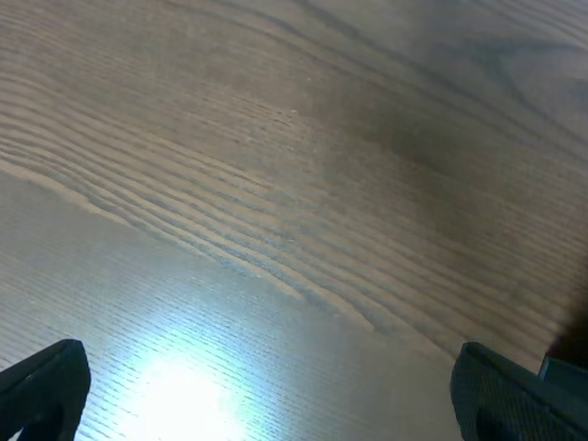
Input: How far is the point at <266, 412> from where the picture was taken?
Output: It's roughly 0.321 meters from the lens.
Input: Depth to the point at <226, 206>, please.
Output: The depth is 0.334 meters.
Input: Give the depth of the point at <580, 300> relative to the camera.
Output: Looks like 0.337 meters.
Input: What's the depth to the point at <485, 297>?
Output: About 0.335 meters.
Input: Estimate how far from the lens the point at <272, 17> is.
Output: Depth: 0.350 meters.
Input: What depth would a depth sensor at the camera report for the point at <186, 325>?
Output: 0.325 meters, roughly.
